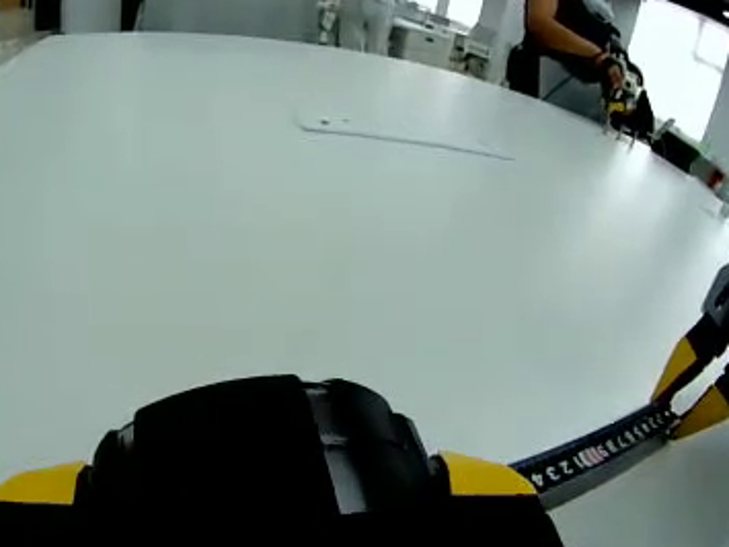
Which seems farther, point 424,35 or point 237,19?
point 424,35

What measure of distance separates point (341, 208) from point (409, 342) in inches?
5.42

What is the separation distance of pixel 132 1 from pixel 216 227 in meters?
4.680

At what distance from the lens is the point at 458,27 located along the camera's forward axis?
5.100 m

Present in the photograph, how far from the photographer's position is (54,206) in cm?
24.1

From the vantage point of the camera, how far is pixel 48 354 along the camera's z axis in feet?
0.522

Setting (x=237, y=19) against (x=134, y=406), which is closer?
(x=134, y=406)

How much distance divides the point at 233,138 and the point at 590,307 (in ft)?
1.185

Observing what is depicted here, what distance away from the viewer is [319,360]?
212 mm

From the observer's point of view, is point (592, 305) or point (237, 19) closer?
point (592, 305)

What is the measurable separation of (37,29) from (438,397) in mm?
5621

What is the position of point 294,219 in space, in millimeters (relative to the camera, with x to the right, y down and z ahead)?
(-50, -39, 306)

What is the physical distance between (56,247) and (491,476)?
25.3 centimetres

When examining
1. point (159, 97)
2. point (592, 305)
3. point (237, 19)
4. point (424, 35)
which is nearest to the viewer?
point (592, 305)

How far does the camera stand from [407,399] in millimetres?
207

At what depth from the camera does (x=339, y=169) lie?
0.396m

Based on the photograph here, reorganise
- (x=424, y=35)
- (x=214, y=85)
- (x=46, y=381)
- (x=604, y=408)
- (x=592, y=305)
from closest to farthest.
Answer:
(x=46, y=381), (x=604, y=408), (x=592, y=305), (x=214, y=85), (x=424, y=35)

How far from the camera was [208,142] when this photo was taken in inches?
14.70

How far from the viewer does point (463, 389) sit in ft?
0.731

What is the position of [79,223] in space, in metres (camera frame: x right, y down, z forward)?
(-0.183, -0.033, 0.237)

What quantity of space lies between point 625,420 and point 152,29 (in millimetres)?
1138

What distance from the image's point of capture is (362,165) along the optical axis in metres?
0.420

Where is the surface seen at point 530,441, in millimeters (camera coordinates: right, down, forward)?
(91, 86, 206)
